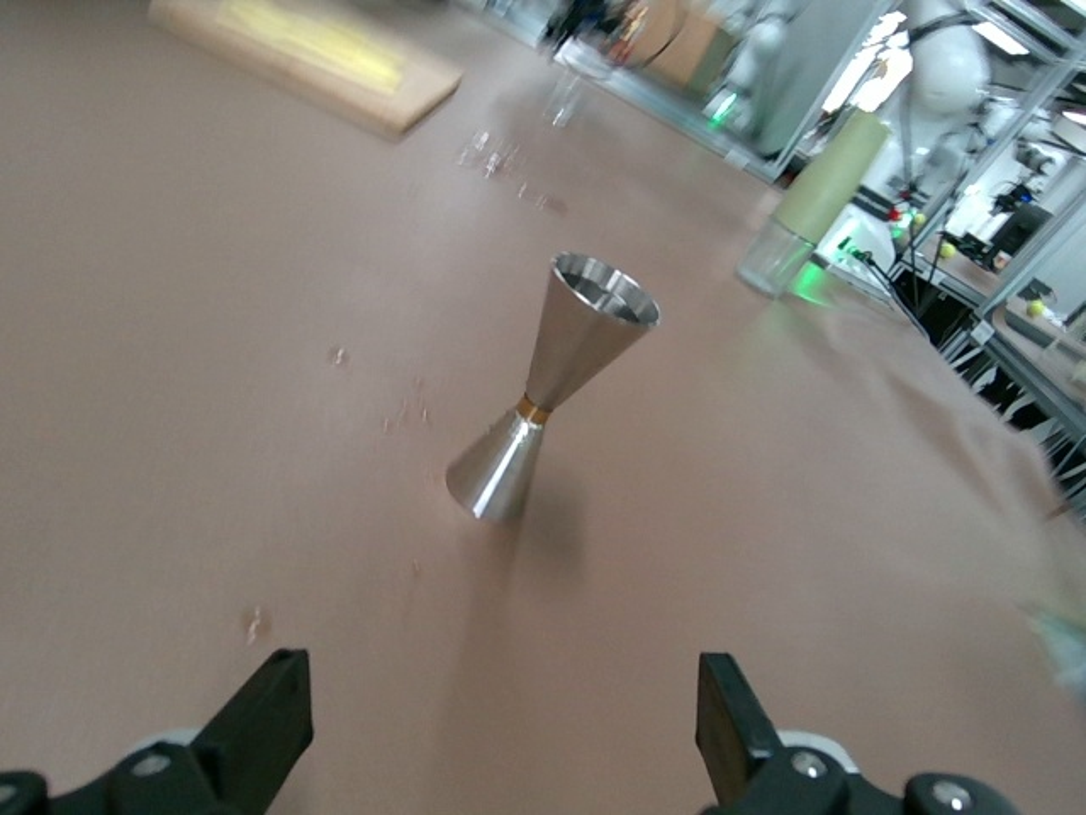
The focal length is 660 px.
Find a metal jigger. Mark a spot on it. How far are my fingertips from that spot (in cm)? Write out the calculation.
Where the fingertips would meet: pixel (507, 663), depth ≈ 16.4 cm
Metal jigger: pixel (598, 313), depth ≈ 24.0 cm
Ahead = object depth - fingertip depth = 24.0 - 16.4 = 7.6 cm
Right of the fingertips ≈ 2.8 cm
Down from the fingertips ≈ -9.9 cm
Total distance = √(ahead² + right² + down²) = √(7.6² + 2.8² + (-9.9)²) = 12.8 cm
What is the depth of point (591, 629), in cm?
27.6
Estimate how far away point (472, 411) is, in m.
0.354
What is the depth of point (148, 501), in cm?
22.4
